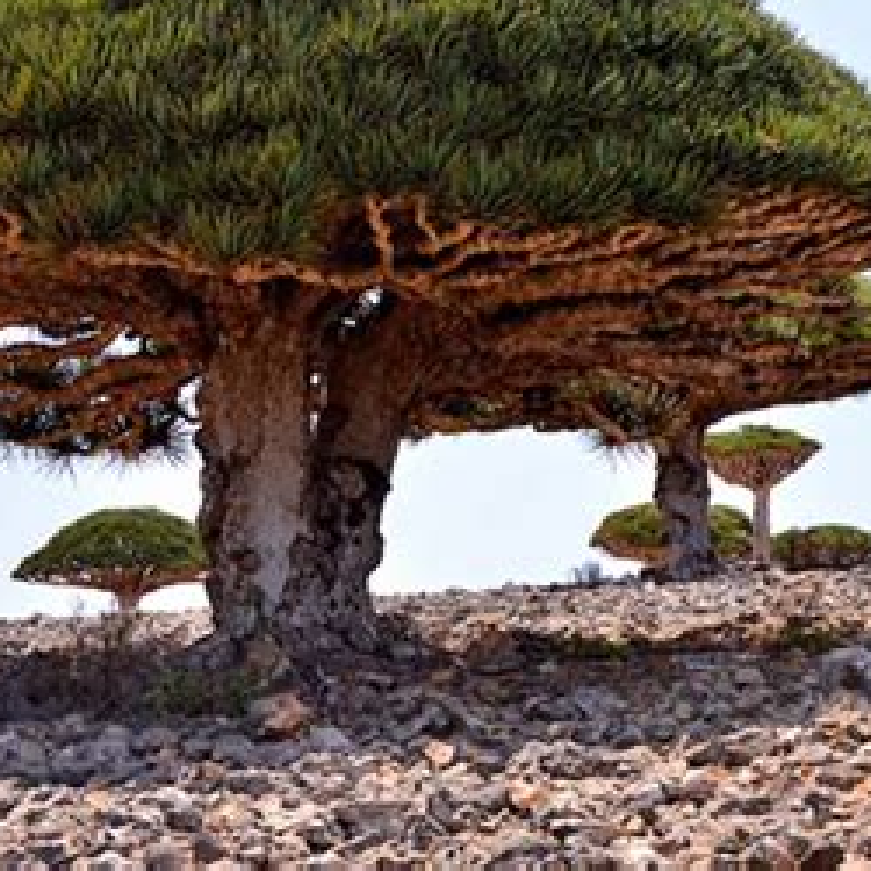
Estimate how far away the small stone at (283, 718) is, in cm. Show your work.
Edge pixels: (247, 723), (313, 709)
True size ≈ 23.8 cm
Size in pixels = √((313 − 247)² + (723 − 709)²) = 67 px
Focal length ≈ 1980 px
Depth = focal length × true size ÷ size in pixels = 1980 × 23.8 ÷ 67 = 703.3 cm
